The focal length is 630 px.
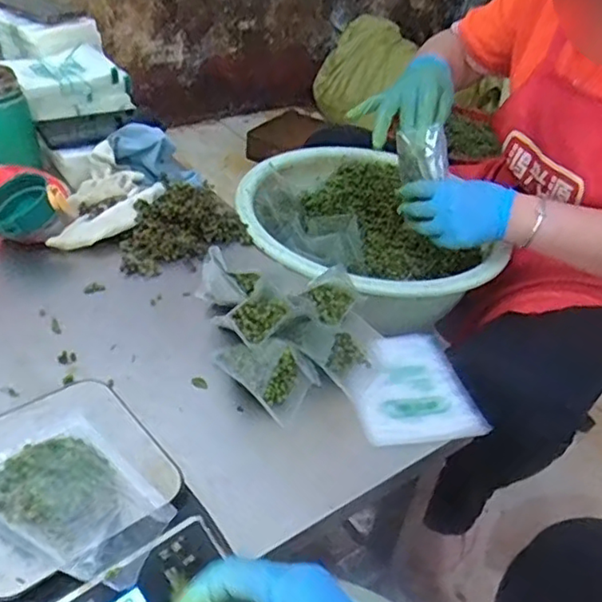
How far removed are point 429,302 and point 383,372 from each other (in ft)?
0.573

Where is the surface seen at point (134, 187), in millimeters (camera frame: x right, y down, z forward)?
(-212, -145, 806)

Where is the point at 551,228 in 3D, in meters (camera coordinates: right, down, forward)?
(0.295, -0.085, 0.744)

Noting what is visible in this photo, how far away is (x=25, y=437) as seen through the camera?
0.462 m

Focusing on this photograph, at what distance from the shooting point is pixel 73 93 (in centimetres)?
90.7

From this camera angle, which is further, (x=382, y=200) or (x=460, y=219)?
(x=382, y=200)

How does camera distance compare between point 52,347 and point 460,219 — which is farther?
point 460,219

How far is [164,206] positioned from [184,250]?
0.217 ft

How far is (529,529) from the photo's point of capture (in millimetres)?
1037

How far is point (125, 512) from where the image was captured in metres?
0.400

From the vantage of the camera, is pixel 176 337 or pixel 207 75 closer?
pixel 176 337

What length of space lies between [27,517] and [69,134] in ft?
2.235

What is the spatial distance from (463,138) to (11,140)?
96.5 centimetres

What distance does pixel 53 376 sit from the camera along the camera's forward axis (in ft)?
1.958

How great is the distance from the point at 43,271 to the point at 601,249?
0.656 m

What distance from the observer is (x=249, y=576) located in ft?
1.133

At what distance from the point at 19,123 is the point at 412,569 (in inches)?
32.22

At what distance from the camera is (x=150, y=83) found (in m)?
1.975

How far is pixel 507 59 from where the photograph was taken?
0.927 metres

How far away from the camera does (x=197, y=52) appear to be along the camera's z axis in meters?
2.004

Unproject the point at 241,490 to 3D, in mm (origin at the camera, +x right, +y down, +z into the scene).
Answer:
(-49, 155, 516)

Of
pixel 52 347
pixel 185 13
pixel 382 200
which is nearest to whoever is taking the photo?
pixel 52 347

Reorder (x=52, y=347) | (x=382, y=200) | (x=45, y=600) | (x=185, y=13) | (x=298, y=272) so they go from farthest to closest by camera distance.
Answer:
(x=185, y=13) → (x=382, y=200) → (x=298, y=272) → (x=52, y=347) → (x=45, y=600)
